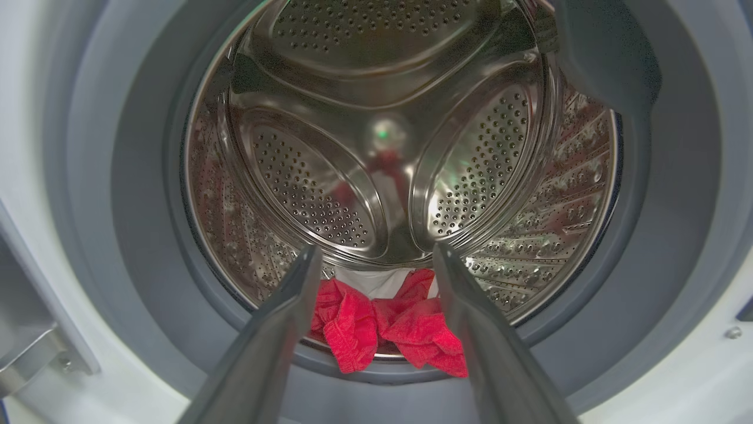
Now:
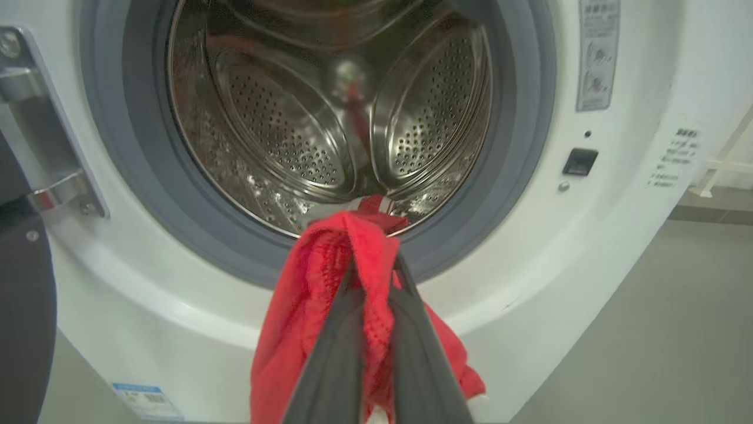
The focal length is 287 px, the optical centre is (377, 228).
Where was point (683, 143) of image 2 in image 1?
out of view
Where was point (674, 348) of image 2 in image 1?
out of view
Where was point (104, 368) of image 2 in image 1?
out of view
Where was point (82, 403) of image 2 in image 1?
out of view
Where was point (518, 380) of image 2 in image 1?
out of view
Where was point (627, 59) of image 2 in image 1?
out of view
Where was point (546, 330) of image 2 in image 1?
out of view
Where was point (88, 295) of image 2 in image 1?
out of view
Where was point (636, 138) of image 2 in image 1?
out of view
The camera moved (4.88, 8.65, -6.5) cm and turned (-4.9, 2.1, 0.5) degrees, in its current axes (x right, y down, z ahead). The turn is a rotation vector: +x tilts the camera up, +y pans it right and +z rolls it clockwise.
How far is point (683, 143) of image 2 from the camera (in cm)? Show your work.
In image 1: out of view, so can't triangulate
Depth ≈ 20.2 cm
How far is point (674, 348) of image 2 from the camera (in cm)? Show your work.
In image 1: out of view, so can't triangulate
Depth ≈ 64.7 cm
